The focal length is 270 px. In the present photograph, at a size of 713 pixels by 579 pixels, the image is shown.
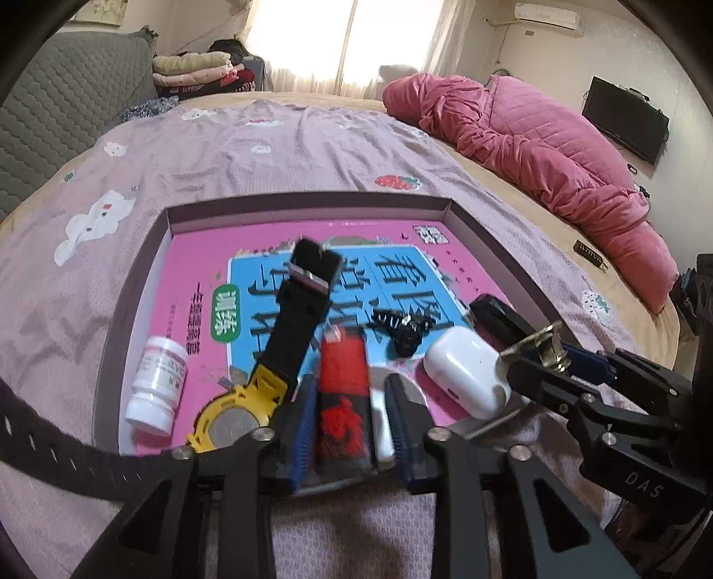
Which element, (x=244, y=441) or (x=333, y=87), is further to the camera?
(x=333, y=87)

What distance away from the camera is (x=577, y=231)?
19.99 inches

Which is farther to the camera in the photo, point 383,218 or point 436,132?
point 436,132

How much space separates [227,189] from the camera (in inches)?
11.51

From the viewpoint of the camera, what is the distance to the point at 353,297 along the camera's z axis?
190 millimetres

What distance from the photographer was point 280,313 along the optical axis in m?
0.106

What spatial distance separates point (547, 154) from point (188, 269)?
2.721 ft

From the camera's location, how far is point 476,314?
0.641ft

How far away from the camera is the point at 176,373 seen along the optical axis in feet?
0.368

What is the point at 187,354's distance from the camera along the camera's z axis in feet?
0.412

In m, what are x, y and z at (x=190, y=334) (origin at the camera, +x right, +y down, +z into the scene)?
(-0.101, 0.014, 0.148)

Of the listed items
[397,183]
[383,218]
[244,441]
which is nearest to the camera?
[244,441]

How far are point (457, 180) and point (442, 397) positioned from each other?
42.2 cm

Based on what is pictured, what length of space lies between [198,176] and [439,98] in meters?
0.812

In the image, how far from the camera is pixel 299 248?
96 mm

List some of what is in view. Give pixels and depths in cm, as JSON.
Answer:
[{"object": "pink quilt", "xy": [535, 147], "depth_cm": 52.6}, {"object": "white earbud case", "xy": [464, 374], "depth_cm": 13.8}, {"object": "shallow brown-walled box", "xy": [308, 201], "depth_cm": 24.0}, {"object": "white pill bottle", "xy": [156, 383], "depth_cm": 10.0}, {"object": "black-strapped yellow watch", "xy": [285, 339], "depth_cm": 10.8}, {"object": "small black clip", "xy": [401, 330], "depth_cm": 16.2}]

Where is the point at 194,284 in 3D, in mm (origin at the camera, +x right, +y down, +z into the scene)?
(-116, -20, 175)

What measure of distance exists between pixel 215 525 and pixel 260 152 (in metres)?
0.462
